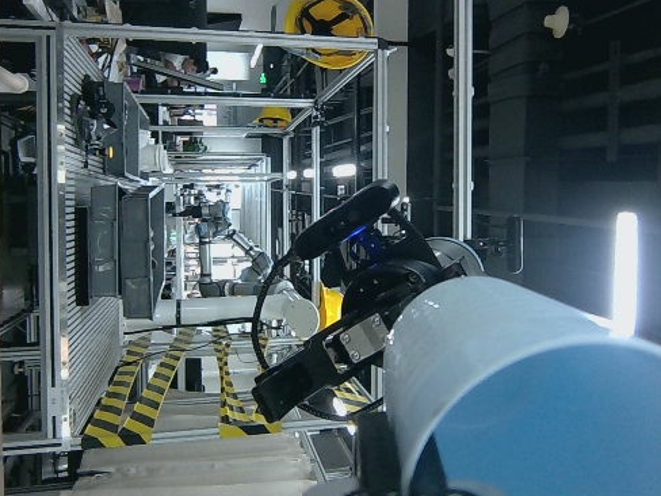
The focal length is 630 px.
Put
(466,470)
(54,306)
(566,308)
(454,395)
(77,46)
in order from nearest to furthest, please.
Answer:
1. (454,395)
2. (566,308)
3. (466,470)
4. (54,306)
5. (77,46)

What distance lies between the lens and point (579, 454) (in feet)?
0.654

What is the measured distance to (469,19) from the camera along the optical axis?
136.0 centimetres

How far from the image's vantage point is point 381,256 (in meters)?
0.443

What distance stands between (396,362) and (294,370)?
0.677ft

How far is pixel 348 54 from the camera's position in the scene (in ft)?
6.594

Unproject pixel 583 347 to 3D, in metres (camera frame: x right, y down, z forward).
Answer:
(0.075, 0.030, 0.187)

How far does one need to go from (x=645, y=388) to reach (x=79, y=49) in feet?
6.535

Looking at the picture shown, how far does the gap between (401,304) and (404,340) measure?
0.665 feet

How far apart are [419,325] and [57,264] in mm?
1710

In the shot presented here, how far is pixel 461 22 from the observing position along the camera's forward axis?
1.362 meters

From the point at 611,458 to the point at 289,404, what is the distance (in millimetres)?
219

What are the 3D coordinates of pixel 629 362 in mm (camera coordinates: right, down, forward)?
(84, 32, 176)

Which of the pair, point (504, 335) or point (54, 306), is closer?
point (504, 335)

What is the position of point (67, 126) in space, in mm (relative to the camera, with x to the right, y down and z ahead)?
(-729, -336, 1765)

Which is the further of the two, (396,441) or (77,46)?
(77,46)

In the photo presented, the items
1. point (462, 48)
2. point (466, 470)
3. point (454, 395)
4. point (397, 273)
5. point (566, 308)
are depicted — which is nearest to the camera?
point (454, 395)

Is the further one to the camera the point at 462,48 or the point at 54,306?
the point at 54,306

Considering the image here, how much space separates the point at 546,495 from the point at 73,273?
1848mm

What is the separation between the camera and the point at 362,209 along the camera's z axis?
0.464m

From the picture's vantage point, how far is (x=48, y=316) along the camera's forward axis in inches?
67.17

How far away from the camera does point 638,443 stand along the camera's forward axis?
0.596 feet

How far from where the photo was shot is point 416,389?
0.153 m
